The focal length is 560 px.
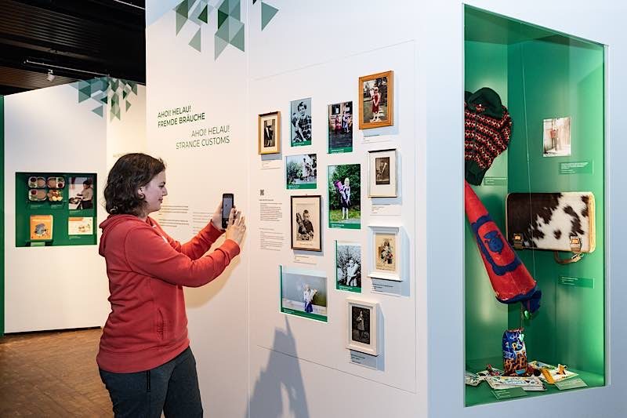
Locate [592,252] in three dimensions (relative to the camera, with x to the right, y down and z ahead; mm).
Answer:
(1456, 229, 2930)

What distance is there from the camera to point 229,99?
3273mm

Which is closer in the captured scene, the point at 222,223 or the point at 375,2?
the point at 375,2

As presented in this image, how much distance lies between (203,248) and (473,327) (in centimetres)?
146

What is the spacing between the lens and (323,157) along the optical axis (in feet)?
8.70

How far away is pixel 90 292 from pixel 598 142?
6654 millimetres

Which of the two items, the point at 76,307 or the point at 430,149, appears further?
the point at 76,307

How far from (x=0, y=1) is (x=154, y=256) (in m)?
6.33

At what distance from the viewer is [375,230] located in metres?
2.41

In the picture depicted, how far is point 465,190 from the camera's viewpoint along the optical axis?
8.20ft

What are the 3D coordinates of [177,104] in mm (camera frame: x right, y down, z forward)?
(-905, -693, 3740)

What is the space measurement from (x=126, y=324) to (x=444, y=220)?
143cm

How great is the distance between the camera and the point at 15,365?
237 inches

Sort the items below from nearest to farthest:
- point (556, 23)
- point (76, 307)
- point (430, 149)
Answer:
point (430, 149) < point (556, 23) < point (76, 307)

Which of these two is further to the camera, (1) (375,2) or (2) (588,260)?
(2) (588,260)

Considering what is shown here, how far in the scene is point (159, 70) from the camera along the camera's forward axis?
3904 millimetres

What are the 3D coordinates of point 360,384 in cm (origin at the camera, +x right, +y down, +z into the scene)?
(21, 78, 251)

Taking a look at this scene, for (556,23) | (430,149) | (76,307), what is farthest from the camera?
(76,307)

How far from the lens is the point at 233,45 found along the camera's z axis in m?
3.24

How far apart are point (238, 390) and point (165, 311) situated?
3.11ft

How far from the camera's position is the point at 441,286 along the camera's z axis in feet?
7.45

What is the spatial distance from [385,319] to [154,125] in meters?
2.38

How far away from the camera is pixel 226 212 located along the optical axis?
310 cm
